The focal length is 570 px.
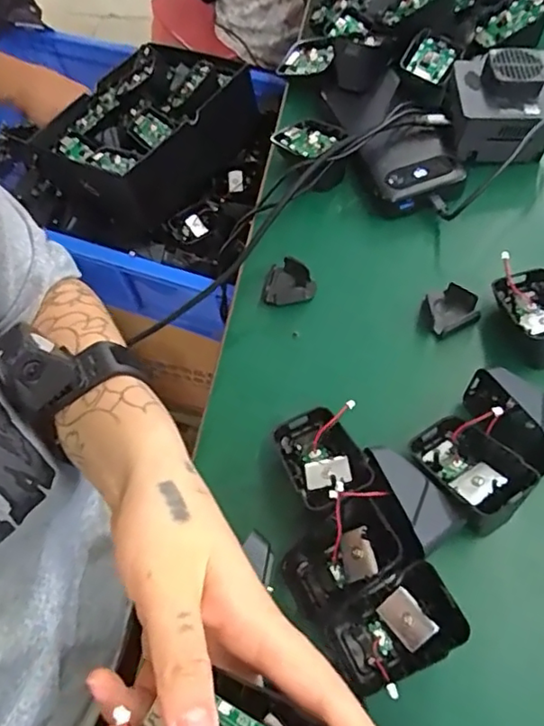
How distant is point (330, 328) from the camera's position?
43.0cm

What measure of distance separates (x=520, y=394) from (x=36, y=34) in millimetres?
1007

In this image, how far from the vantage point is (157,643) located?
20.7 centimetres

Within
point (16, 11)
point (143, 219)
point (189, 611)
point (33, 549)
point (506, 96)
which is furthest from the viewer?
point (16, 11)

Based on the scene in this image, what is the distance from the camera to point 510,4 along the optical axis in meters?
0.539

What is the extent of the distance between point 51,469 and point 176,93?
0.576m

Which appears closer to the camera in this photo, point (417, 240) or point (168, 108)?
point (417, 240)

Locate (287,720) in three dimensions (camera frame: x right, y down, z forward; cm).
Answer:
(0.5, 12.3, 19.6)

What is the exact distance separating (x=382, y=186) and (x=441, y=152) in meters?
0.062

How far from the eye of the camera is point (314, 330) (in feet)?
1.406

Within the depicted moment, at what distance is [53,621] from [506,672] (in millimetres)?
265

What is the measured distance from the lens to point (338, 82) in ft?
1.661

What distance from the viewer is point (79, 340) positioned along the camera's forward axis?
1.132 feet

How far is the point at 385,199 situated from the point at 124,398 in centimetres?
27.4

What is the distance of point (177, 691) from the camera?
0.654ft

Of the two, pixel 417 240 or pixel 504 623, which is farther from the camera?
pixel 417 240

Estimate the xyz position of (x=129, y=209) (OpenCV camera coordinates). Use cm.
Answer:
(-18.0, -19.3, 72.0)

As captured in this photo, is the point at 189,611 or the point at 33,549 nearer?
the point at 189,611

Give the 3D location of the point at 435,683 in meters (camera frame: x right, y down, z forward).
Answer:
(0.093, 0.181, 0.324)

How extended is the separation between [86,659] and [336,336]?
0.283 m

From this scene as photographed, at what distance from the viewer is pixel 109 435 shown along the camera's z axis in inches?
11.25

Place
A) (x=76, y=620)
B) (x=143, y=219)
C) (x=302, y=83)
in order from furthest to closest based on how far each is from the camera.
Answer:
(x=143, y=219)
(x=302, y=83)
(x=76, y=620)

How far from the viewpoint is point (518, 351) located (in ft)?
1.306
